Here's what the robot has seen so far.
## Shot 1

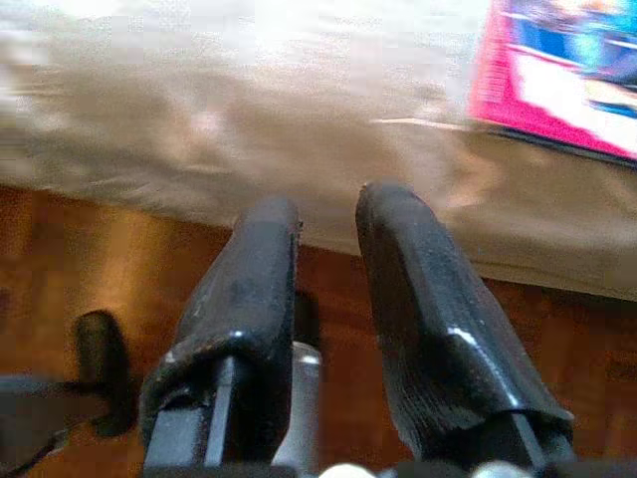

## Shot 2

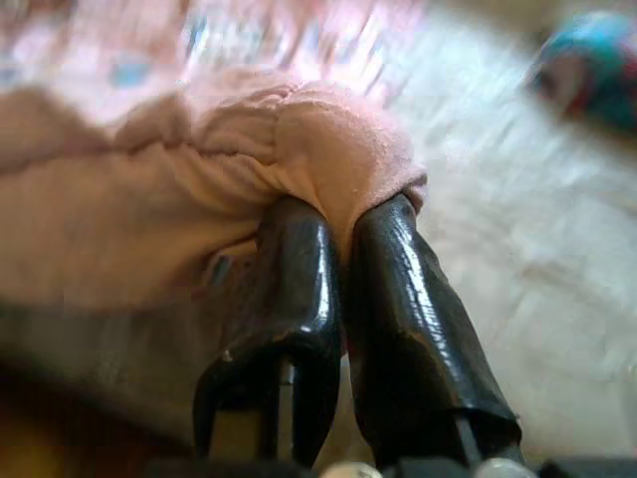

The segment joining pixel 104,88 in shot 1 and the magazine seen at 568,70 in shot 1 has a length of 29.4cm.
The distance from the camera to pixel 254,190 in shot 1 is 29.3cm.
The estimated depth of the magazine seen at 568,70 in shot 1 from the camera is 24.2cm.
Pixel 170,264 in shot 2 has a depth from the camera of 11.1cm.
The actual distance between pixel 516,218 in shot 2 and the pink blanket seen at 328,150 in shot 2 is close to 54.1cm.
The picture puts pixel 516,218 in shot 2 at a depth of 54.6cm.
